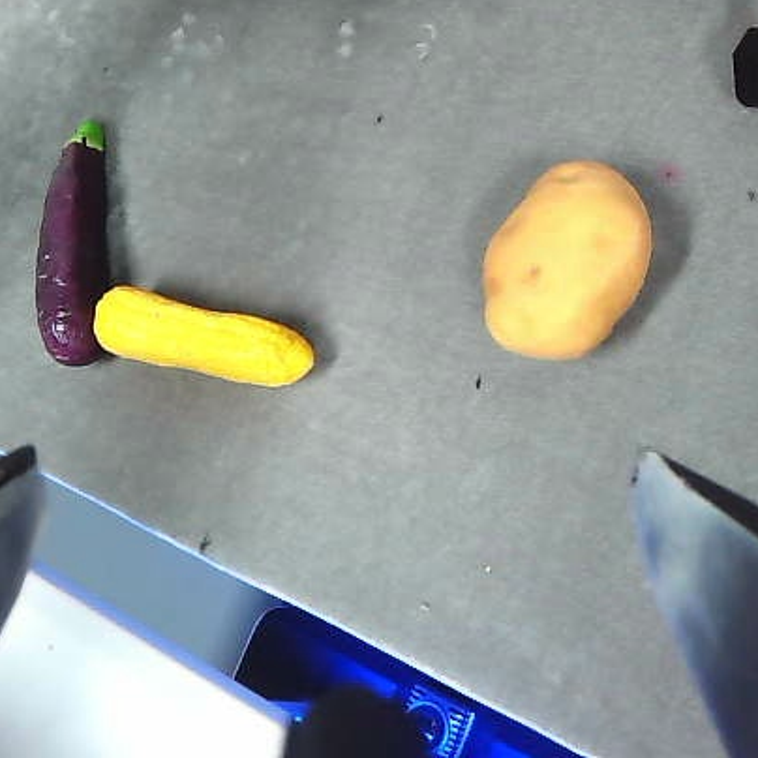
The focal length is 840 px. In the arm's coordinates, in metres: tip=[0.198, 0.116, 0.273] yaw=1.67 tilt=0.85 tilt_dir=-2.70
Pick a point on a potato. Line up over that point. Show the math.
Potato: at (565, 259)
Going straight down, the gripper lands at: (561, 606)
Gap right in the image ≈ 0.022 m
Gap up in the image ≈ 0.130 m
Image right, in the arm's axes = (cos(yaw), sin(yaw)) = (cos(1.67), sin(1.67)) = (-0.099, 0.995)
Image up, in the arm's axes = (-sin(yaw), cos(yaw)) = (-0.995, -0.099)
Move = gap right * image right + gap up * image up = 0.022 * (-0.099, 0.995) + 0.130 * (-0.995, -0.099) = (-0.132, 0.009) m
Goal = tip + move = (0.198, 0.116) + (-0.132, 0.009) = (0.066, 0.125) m
Distance to move = sqrt((-0.132)^2 + 0.009^2) = 0.132 m
Already lined up (within 0.02 m)? 0.132 >= 0.02, so no
